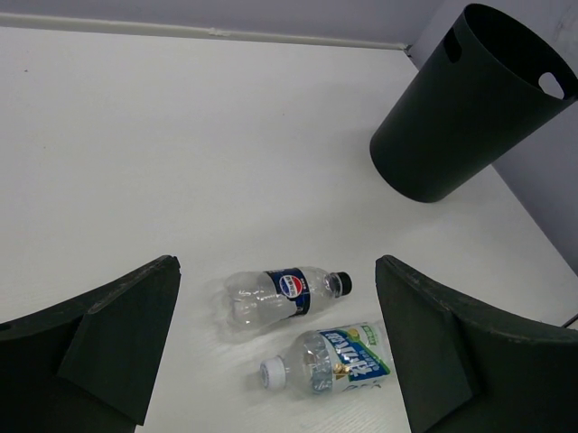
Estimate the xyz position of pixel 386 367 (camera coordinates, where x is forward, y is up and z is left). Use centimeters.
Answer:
(36.9, -15.4, -10.0)

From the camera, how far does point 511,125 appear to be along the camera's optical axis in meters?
0.453

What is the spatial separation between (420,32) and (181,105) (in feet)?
2.317

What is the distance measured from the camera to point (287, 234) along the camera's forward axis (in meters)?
0.479

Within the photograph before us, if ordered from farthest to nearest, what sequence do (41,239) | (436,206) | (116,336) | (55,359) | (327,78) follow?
(327,78) → (436,206) → (41,239) → (116,336) → (55,359)

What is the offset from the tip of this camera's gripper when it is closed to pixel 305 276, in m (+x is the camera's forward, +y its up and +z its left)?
(0.250, -0.046, -0.022)

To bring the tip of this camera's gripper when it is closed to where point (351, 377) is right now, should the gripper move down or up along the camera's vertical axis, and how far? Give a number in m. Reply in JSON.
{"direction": "down", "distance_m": 0.140}

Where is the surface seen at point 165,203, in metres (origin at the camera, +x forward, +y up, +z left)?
(0.438, 0.022, 0.156)

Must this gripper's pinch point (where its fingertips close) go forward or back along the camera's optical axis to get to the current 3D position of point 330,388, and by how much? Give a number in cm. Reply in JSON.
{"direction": "forward", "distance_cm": 19.4}

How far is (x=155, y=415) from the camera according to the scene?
324 mm

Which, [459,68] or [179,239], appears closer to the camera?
[179,239]

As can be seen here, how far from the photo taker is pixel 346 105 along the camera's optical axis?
2.242 ft

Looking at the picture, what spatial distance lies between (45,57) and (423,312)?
0.599 m

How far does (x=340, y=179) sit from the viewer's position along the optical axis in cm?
56.9

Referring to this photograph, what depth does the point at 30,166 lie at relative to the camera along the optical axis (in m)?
0.401

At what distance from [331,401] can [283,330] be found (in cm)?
9.4

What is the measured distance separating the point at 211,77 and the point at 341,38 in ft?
1.272

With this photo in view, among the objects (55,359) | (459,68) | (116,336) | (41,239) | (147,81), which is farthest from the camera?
(147,81)

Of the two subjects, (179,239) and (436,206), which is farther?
(436,206)

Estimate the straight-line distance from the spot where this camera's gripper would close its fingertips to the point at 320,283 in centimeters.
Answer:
26.4

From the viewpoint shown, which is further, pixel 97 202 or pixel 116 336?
pixel 97 202

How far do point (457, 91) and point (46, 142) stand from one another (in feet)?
1.706

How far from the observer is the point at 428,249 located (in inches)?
22.17

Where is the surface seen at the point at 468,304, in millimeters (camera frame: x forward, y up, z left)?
(90, -21, -45)

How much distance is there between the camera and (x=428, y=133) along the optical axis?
51.3 centimetres

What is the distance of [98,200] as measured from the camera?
40.9 cm

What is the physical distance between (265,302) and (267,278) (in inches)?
1.11
